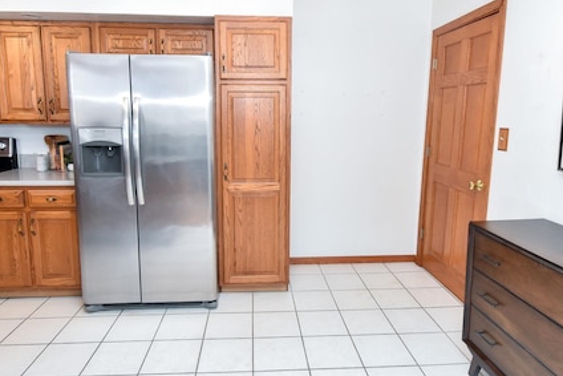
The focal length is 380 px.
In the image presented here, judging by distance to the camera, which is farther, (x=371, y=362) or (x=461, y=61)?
(x=461, y=61)

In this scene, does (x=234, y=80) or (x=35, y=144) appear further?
(x=35, y=144)

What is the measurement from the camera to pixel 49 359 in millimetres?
2190

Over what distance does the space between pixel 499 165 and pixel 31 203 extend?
319cm

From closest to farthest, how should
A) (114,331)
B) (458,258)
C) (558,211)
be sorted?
1. (558,211)
2. (114,331)
3. (458,258)

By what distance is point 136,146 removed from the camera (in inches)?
95.1

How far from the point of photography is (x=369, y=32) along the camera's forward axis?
326 centimetres

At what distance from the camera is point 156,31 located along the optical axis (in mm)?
2804

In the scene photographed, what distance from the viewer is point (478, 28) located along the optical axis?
2.60 m

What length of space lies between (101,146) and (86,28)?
1008 mm

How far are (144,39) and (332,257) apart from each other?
8.06ft

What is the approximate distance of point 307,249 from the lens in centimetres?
359

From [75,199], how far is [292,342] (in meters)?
1.78

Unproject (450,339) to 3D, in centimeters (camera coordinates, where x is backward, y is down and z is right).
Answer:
(-244, 93, 105)

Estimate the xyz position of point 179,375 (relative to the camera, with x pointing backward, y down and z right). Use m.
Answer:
(-2.07, 0.99, -0.54)

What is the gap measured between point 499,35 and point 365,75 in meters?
1.14

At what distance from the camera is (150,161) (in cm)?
249

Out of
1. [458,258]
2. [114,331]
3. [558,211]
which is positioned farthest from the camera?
[458,258]

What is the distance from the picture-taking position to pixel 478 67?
8.63ft

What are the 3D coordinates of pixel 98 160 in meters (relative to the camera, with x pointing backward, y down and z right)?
(-2.49, -0.19, -1.21)

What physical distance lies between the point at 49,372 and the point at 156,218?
3.33 ft

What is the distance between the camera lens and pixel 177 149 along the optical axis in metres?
2.50

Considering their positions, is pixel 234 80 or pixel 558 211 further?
pixel 234 80
